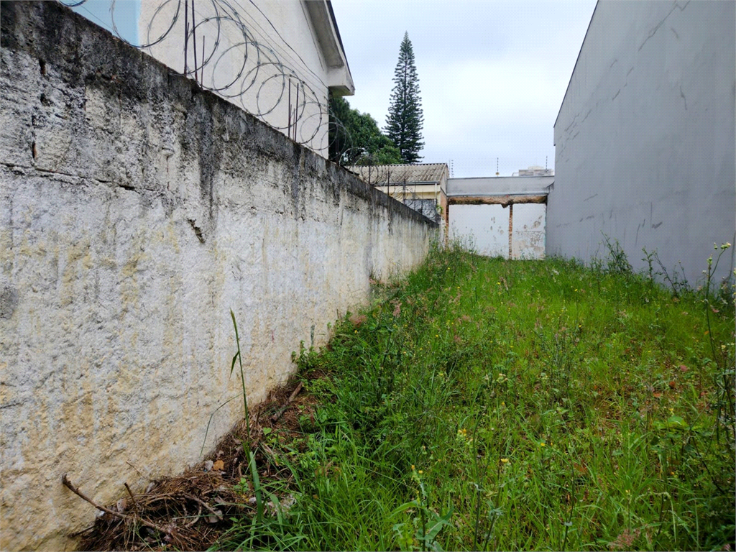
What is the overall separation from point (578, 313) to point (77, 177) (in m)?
3.85

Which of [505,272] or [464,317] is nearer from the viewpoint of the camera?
[464,317]

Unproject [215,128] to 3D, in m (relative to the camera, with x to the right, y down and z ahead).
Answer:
(-0.71, -0.69, 1.89)

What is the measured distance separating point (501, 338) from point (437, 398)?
3.80 feet

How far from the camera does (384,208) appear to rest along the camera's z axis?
517 centimetres

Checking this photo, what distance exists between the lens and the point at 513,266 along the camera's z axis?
856cm

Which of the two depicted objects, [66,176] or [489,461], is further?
[489,461]

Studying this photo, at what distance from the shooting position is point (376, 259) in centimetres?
481

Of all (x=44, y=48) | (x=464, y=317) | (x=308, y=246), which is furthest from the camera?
(x=464, y=317)

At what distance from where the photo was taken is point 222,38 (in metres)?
4.94

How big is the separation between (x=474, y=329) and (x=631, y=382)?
44.7 inches

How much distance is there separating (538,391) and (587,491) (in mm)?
838

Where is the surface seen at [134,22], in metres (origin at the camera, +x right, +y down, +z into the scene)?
(-2.16, -2.34, 3.75)

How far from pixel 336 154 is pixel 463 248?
21.8ft

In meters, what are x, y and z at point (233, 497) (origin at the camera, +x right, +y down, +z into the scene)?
(-0.53, 0.88, 1.61)

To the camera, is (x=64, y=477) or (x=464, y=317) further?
(x=464, y=317)

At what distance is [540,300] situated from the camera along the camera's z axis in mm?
4371

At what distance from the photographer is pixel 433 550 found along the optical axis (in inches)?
47.9

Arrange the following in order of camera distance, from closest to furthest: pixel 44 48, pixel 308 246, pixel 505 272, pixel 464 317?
pixel 44 48
pixel 308 246
pixel 464 317
pixel 505 272

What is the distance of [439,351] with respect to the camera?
111 inches

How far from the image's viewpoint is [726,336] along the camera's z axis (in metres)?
2.87

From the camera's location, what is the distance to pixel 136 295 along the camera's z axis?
144 centimetres

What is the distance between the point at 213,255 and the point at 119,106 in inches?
27.1
